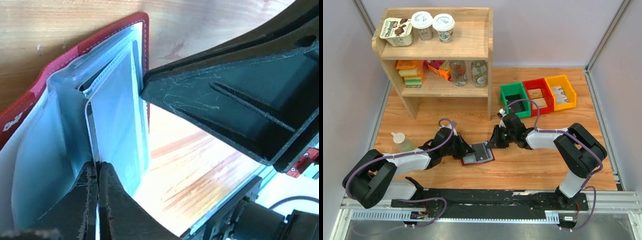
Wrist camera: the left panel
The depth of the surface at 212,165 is 14.9 inches.
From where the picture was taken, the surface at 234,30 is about 12.0 inches away.
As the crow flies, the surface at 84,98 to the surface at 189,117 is 3.1 inches.
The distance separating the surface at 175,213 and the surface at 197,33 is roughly 7.0 inches.
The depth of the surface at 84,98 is 4.9 inches.
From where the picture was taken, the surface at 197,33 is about 9.8 inches away.
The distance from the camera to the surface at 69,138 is 5.3 inches.
